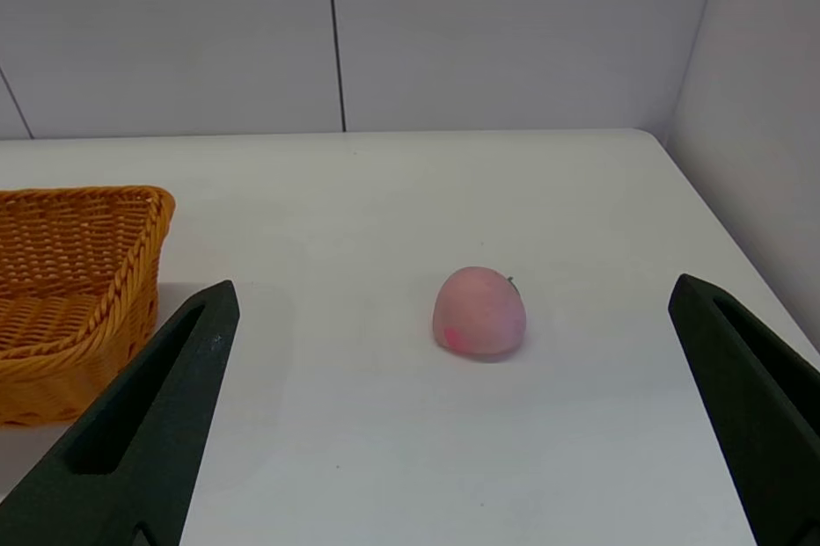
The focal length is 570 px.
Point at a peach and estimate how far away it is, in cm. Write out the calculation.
Location: (479, 312)
Edge pixels: (435, 304), (526, 323)
Span in the image = sqrt((526 - 435)**2 + (323 - 304)**2) = 93 px
Real span ~ 6.4 cm
Distance = focal length * real span / span in the image = 570 * 6.4 / 93 = 39.2 cm
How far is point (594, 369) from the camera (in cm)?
38.6
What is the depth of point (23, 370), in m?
0.31
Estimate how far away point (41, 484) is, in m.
0.07
